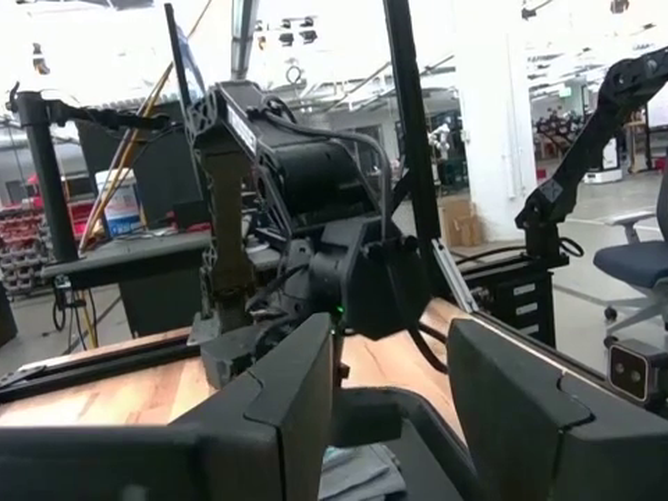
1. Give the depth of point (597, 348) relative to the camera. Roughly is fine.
Point (597, 348) lies at roughly 217 centimetres from the camera.
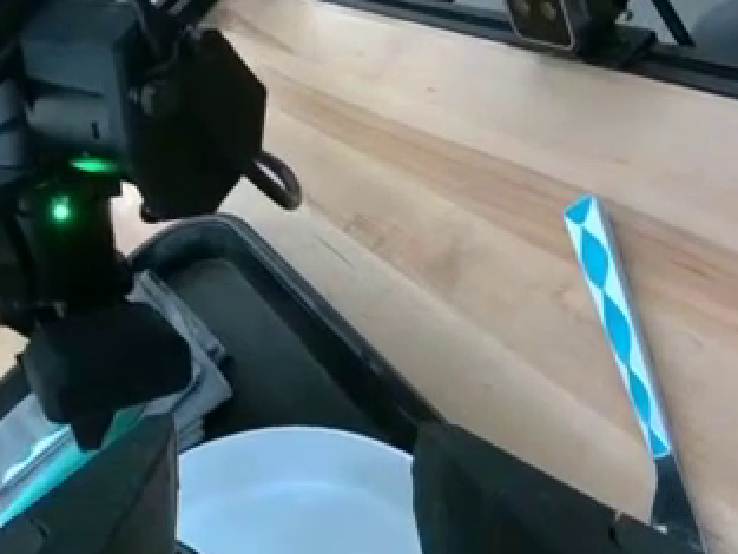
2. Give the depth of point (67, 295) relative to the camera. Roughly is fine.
Point (67, 295) lies at roughly 30 centimetres from the camera.
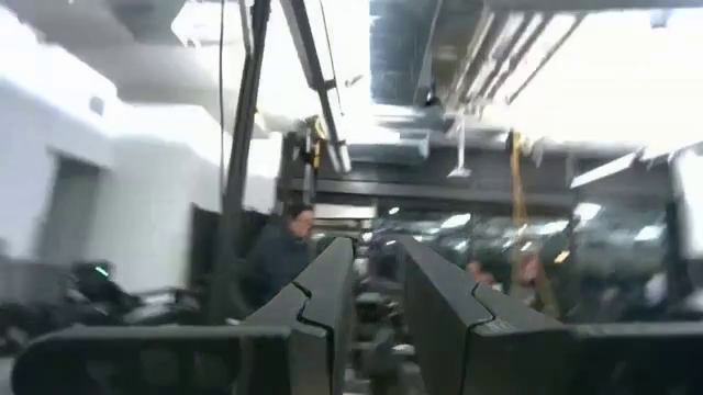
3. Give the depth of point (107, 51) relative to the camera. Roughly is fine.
Point (107, 51) lies at roughly 270 centimetres from the camera.
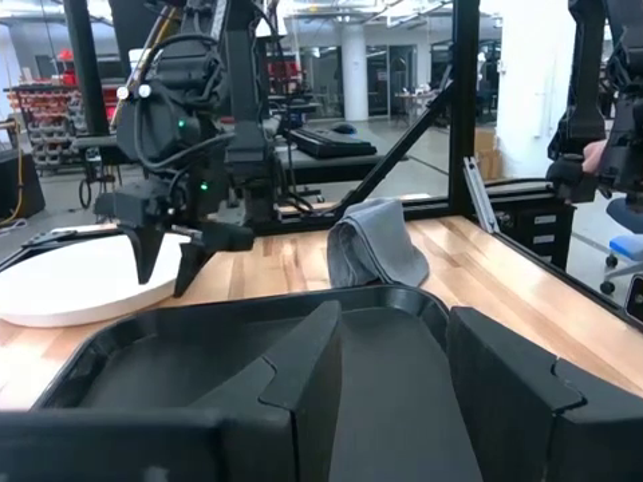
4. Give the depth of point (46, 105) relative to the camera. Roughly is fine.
Point (46, 105) lies at roughly 441 centimetres from the camera.
